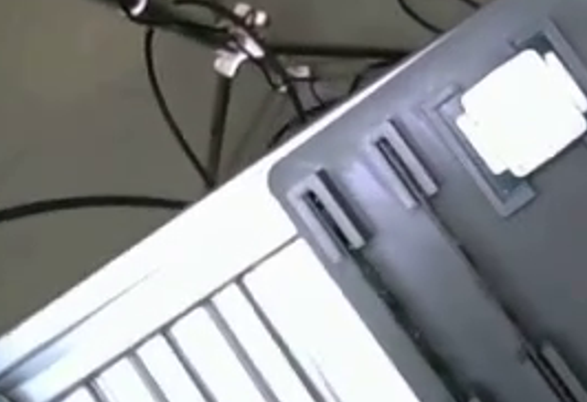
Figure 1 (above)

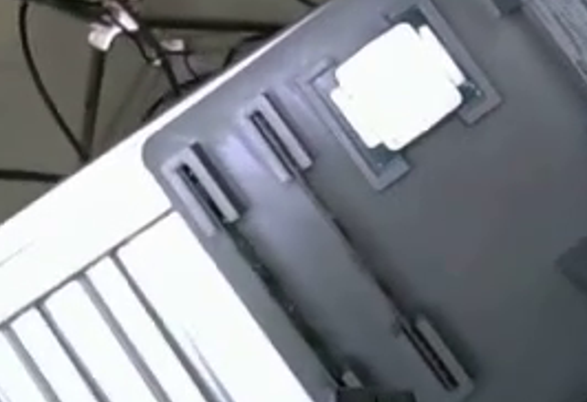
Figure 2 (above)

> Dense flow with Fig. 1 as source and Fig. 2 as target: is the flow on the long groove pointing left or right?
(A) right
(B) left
(B) left
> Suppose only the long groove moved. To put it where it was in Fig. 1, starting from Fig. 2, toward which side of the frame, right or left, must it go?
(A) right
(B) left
(A) right
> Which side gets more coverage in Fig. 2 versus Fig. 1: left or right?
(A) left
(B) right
(B) right
